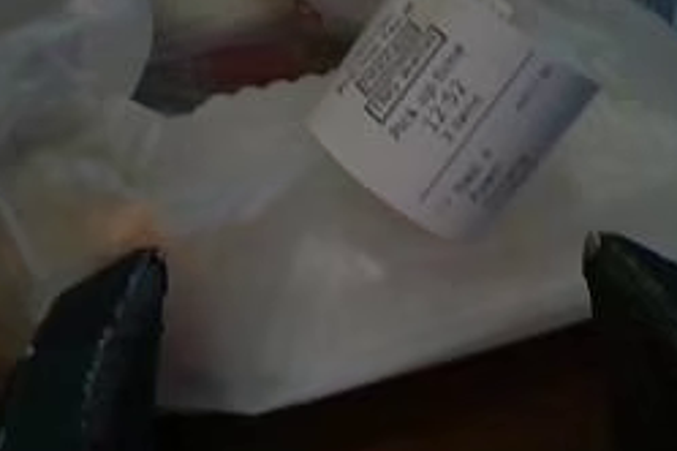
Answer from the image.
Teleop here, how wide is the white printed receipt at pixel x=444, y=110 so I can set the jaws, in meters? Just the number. 0.055
